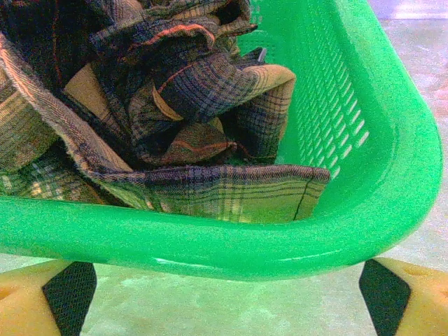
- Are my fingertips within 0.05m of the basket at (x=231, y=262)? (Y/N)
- Y
